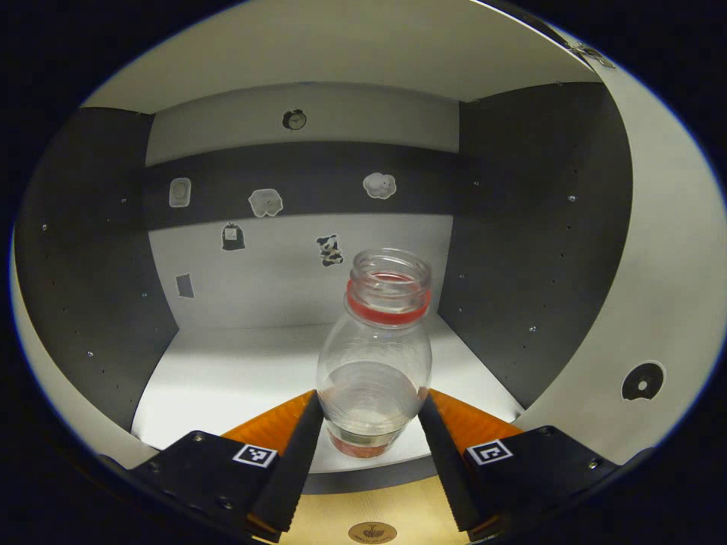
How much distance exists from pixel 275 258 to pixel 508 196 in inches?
12.96

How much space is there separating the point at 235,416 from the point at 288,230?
0.289m

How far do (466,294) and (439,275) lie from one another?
0.075 metres

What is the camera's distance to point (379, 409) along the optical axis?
0.319ft

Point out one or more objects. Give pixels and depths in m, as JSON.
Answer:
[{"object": "bottle", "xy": [375, 356], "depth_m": 0.097}]

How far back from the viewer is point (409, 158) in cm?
31.7

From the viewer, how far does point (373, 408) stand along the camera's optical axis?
0.319ft

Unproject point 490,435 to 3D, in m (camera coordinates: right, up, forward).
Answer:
(0.055, -0.081, 0.071)

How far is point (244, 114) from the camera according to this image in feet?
0.780

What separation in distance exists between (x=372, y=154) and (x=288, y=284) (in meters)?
0.253

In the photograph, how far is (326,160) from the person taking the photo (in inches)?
11.73

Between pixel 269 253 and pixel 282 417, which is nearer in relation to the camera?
pixel 282 417

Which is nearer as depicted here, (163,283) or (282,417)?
(282,417)

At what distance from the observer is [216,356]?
0.302m

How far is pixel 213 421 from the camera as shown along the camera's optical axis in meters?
0.189

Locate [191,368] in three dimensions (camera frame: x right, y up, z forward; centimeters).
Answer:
(-25.8, -15.9, 26.6)

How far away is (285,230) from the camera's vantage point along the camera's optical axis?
12.88 inches

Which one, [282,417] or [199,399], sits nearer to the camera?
[282,417]
